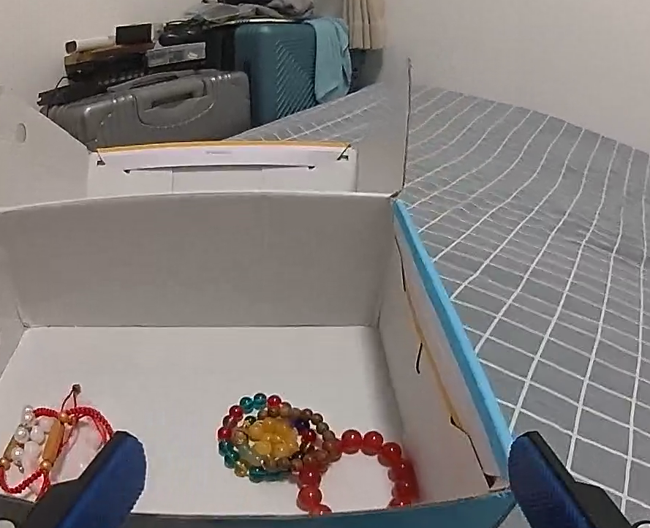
The surface at (349,182) is how far from the camera? Roughly is fine.

Approximately 551 mm.

The surface at (643,22) is how far from the camera? Roughly is fine.

Approximately 827 mm.

The surface at (602,106) is how far from the camera? Roughly is fine.

Approximately 993 mm.

The surface at (91,394) is how far from the camera? Roughly is fine.

Approximately 295 mm.

The surface at (88,504) is how far from the camera? Roughly is fine.

Approximately 73 mm.

The surface at (371,309) is how far from the camera? Roughly is fine.

Approximately 369 mm.

Tell me how far into the scene the surface at (149,208) sits, measured from the camera. Roughly is fine.

Approximately 310 mm.

